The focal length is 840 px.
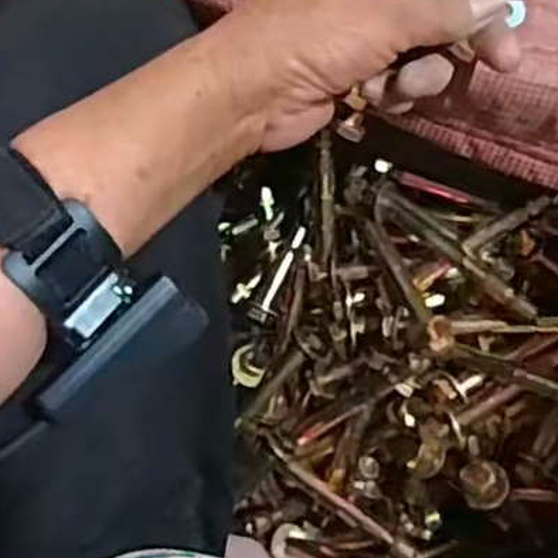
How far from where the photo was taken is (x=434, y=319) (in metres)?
0.472

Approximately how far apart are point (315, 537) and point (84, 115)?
361 mm

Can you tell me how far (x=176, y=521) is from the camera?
457 mm

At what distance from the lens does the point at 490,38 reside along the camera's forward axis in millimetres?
350

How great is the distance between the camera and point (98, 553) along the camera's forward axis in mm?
386

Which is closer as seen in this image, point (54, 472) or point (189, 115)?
point (189, 115)

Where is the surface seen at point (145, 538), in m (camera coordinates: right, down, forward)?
(-0.066, 0.125, 0.427)

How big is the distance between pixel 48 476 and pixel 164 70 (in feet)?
0.554

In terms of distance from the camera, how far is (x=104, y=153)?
0.985 ft

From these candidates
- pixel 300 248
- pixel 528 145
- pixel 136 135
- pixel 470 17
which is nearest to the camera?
pixel 136 135

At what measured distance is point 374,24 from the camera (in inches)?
12.37

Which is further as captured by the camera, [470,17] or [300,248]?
[300,248]

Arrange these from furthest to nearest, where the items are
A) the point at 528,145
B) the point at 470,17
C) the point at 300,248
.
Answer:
the point at 300,248
the point at 528,145
the point at 470,17

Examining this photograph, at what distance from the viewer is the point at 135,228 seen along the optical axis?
1.041ft

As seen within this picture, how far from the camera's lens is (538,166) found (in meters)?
0.431

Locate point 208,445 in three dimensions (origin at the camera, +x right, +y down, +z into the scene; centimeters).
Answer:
(-4.0, 9.0, 48.1)

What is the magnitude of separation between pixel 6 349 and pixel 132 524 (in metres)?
0.146

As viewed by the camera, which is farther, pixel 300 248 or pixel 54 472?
pixel 300 248

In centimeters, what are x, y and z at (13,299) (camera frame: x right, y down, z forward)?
(-9.3, 0.7, 29.2)

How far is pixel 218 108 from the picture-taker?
0.313 metres

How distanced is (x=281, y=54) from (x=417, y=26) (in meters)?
0.056

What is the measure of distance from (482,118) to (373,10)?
123 mm

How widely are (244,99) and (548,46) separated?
15.7 centimetres
